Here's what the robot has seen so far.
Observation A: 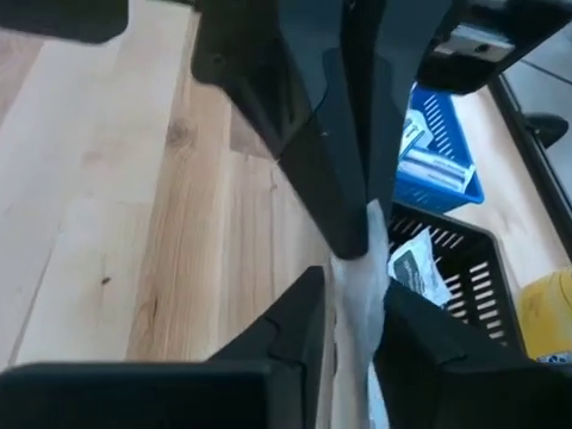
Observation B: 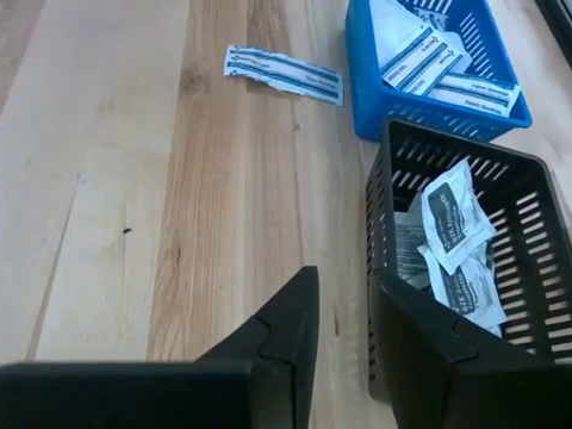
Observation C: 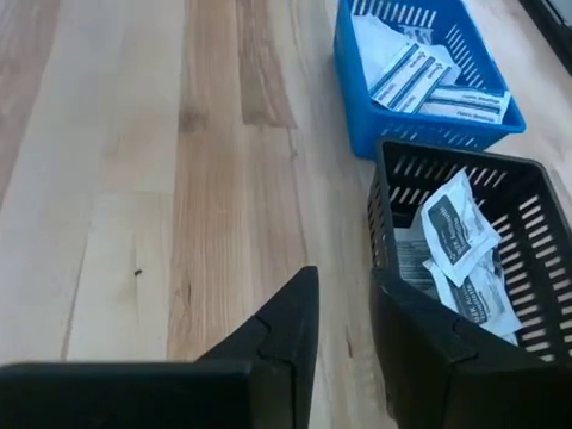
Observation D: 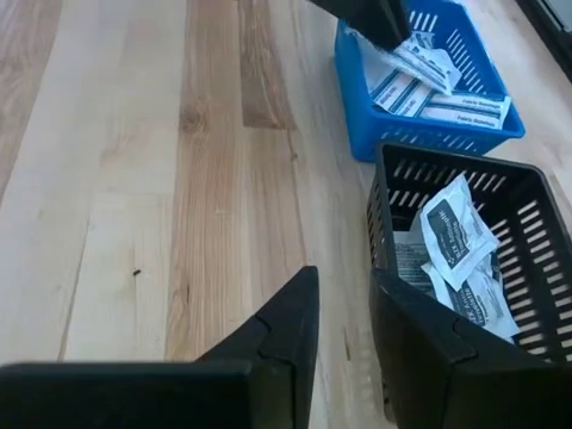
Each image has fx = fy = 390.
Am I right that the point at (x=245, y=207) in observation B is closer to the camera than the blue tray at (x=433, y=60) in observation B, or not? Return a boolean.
True

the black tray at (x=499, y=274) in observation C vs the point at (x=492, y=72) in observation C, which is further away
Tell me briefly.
The point at (x=492, y=72) in observation C.

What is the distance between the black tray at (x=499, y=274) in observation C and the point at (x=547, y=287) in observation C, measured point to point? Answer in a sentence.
They're about 2.6 cm apart.

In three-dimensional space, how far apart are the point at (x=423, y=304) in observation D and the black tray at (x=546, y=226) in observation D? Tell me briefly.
Approximately 18.2 cm.

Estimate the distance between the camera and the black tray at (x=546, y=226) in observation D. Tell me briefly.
Depth: 21.4 cm.

